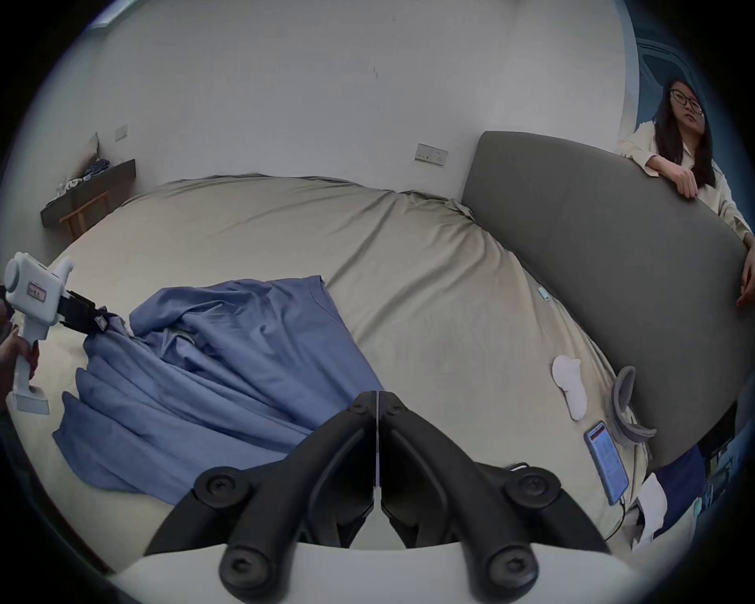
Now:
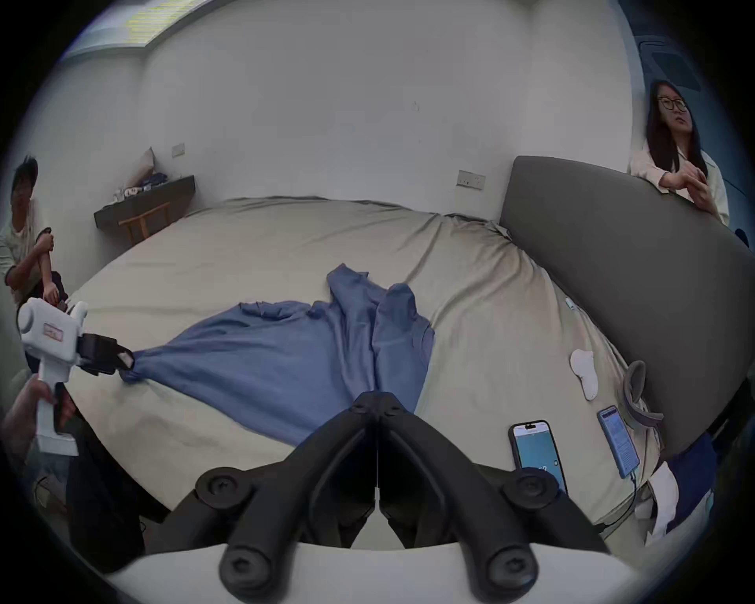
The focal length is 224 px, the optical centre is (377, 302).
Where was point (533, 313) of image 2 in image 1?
[504, 308]
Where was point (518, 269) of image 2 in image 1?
[483, 253]
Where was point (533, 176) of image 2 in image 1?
[502, 152]
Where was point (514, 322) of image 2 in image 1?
[482, 322]
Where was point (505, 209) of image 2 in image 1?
[468, 186]
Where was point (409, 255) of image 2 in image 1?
[351, 236]
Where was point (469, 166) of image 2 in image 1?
[430, 140]
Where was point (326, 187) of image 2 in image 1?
[269, 163]
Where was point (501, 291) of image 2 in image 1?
[464, 281]
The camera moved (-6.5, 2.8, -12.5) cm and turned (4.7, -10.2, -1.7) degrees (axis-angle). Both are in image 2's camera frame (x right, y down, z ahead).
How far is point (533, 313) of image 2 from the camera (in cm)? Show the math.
Match in image 1: (504, 308)
Lens distortion: too large to triangulate
Depth: about 51.7 cm
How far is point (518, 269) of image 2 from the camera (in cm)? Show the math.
Match in image 1: (483, 253)
Lens distortion: too large to triangulate
Depth: about 74.1 cm
